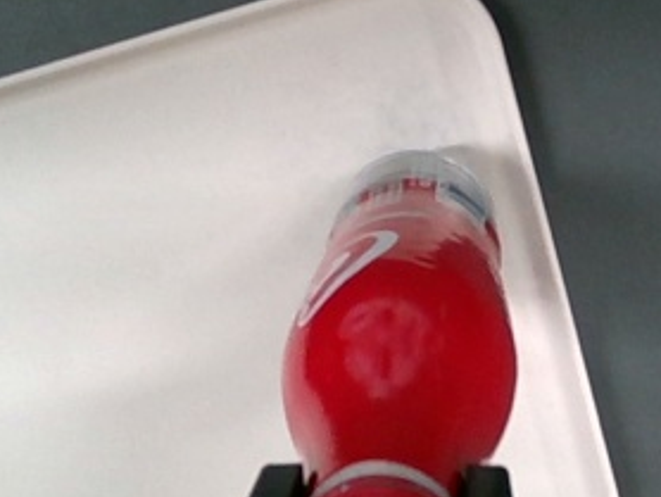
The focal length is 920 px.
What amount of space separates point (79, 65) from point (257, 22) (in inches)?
2.57

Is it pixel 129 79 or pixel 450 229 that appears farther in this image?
pixel 129 79

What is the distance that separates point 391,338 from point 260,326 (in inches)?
6.52

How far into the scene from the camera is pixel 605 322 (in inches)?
12.35

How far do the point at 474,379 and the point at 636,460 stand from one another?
17.5 cm

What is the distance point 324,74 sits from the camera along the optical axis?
312mm

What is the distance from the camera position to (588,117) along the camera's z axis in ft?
0.982

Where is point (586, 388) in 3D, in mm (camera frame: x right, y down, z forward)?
(89, 49, 315)

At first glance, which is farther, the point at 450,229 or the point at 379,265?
the point at 450,229

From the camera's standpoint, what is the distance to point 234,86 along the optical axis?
319mm

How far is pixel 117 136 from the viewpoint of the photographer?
0.330 metres

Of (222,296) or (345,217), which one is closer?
(345,217)

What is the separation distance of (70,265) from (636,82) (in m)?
0.210

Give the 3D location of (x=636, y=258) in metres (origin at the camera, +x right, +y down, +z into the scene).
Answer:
(0.105, 0.003, 0.307)

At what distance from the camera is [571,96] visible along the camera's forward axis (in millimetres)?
299

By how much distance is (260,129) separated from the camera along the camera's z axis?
0.320 m

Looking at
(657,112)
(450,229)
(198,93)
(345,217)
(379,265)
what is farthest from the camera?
(198,93)

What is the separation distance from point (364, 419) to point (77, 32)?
0.700ft

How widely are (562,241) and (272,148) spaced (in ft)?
0.345

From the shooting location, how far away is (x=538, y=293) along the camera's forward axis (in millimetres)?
314

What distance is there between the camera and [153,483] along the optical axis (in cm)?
35.8

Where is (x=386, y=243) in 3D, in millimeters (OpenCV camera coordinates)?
(13, -1, 202)

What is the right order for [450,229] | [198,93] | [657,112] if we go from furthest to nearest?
[198,93]
[657,112]
[450,229]
